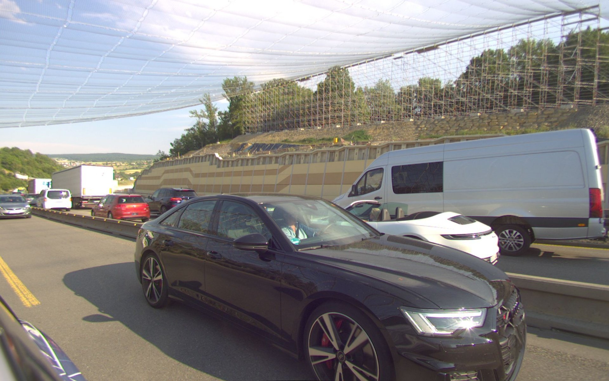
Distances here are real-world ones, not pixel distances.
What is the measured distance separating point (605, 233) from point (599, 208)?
46cm

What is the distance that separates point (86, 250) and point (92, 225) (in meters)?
5.92

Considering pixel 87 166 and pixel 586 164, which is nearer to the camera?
pixel 586 164

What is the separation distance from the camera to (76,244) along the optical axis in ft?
30.1

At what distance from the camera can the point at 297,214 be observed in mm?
4450

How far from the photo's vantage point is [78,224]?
1467cm

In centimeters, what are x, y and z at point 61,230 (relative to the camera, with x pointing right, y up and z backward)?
(-975, -165, -1295)

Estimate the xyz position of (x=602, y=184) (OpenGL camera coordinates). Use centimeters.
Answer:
(580, 9, -607)

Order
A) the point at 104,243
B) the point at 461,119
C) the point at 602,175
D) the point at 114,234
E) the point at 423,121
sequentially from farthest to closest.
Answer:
the point at 423,121, the point at 461,119, the point at 114,234, the point at 104,243, the point at 602,175

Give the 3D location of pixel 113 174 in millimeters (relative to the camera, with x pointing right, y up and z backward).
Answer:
(-18196, 1413, -30843)

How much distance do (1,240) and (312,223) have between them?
39.0ft

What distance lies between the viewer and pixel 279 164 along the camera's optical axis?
259 ft

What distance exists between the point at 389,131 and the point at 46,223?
236 feet

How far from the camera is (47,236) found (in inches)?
445

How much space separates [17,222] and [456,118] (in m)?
73.3

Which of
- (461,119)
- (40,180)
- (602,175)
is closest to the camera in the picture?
(602,175)

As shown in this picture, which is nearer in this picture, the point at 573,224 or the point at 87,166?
the point at 573,224

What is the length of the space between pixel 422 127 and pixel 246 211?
75389 millimetres

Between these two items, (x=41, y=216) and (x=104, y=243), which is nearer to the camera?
(x=104, y=243)

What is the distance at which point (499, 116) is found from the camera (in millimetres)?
63003

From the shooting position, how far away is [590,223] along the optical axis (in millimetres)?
6173

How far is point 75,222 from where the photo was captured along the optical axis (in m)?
15.2

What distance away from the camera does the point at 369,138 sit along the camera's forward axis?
257 ft
